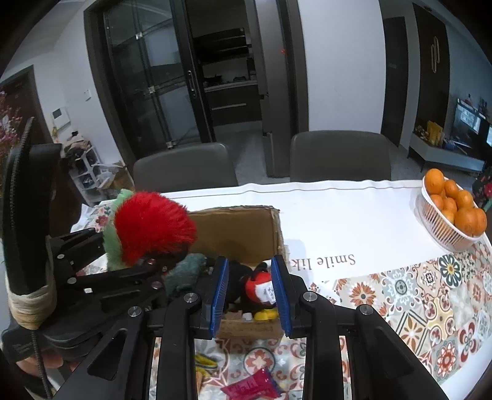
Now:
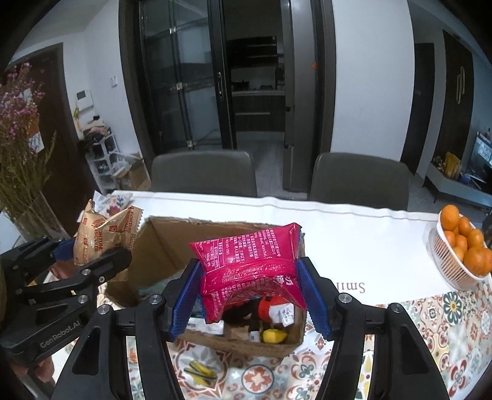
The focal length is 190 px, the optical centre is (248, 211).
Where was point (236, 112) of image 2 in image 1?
[212, 107]
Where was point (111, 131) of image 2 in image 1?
[91, 144]
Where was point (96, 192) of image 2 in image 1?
[83, 205]
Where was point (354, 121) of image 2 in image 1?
[329, 100]
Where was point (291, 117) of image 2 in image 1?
[266, 105]
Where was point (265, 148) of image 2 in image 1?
[245, 139]
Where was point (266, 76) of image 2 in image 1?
[238, 68]
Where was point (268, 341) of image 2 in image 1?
[261, 322]
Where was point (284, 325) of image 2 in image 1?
[272, 302]
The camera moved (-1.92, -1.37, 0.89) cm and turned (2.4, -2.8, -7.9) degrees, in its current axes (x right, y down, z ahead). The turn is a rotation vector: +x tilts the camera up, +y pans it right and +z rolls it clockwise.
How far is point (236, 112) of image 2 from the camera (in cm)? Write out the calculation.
Match in image 1: (212, 107)
Lens distortion: too large to triangulate
Depth: about 291.1 cm
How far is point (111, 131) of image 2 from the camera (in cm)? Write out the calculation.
Match in image 1: (91, 144)
Lens distortion: too large to triangulate
Depth: about 134.7 cm
